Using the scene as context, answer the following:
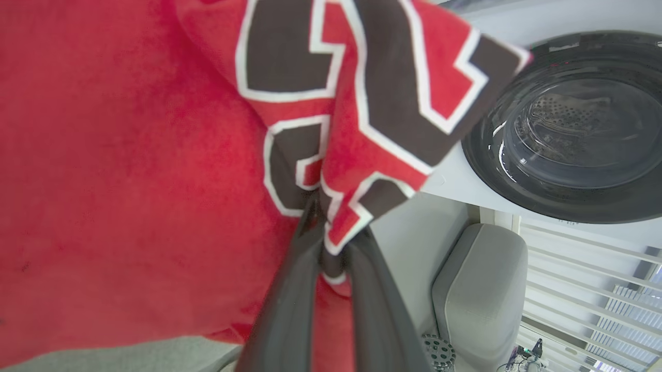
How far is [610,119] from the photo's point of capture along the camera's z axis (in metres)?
0.41

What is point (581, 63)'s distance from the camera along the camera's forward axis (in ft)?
1.19

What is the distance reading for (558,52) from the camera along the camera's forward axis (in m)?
0.39

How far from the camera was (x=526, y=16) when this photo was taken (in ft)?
1.31

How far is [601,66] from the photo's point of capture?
0.35 metres

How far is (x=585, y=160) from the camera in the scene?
1.594 feet

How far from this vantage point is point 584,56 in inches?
14.03

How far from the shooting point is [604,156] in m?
0.46
